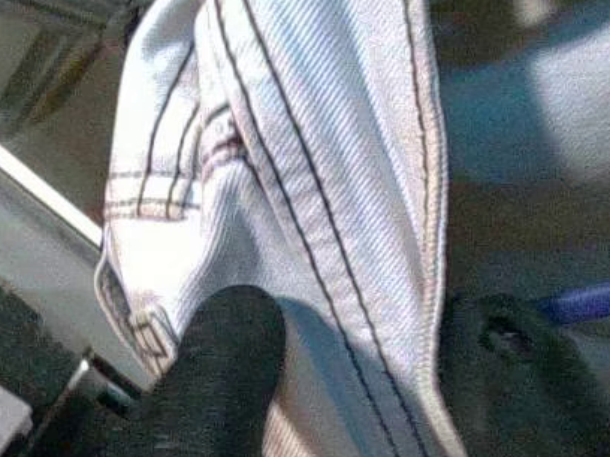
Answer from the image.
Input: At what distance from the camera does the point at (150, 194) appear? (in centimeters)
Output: Its depth is about 12.7cm.
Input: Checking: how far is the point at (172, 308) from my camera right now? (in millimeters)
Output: Around 112mm.
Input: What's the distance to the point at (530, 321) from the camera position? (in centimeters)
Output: Roughly 8.1cm from the viewpoint.
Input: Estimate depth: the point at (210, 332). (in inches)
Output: Roughly 3.4in from the viewpoint.
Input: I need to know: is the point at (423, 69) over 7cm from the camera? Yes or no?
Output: Yes
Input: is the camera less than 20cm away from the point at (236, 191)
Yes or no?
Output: Yes
